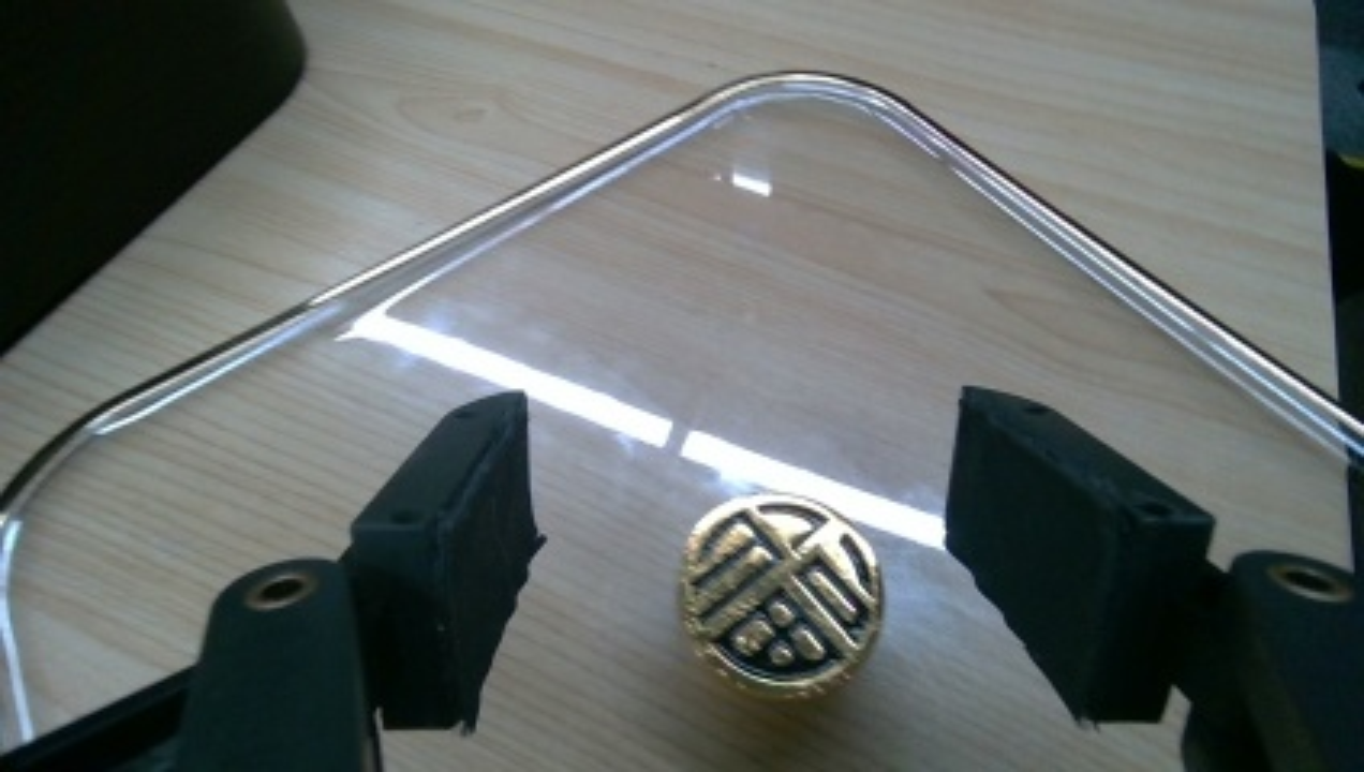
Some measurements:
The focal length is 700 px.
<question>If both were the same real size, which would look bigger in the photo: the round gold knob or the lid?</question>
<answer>the round gold knob</answer>
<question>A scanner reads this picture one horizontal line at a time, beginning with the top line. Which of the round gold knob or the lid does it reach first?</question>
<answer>the lid</answer>
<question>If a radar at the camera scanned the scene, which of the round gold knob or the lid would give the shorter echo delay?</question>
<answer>the round gold knob</answer>
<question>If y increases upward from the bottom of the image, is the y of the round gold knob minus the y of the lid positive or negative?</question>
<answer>negative</answer>
